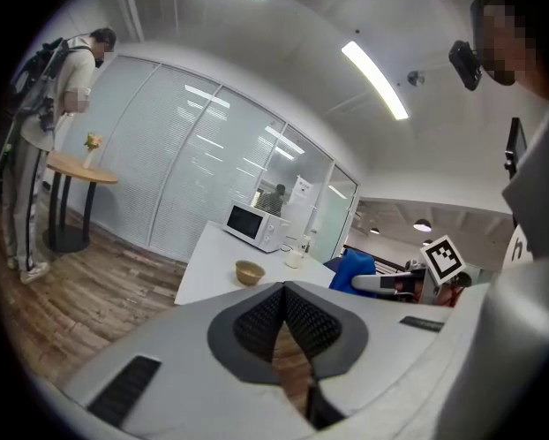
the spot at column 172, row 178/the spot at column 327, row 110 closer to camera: the spot at column 172, row 178
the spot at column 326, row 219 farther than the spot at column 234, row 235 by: 1.54 metres
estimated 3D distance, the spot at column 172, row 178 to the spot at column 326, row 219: 2.56 metres
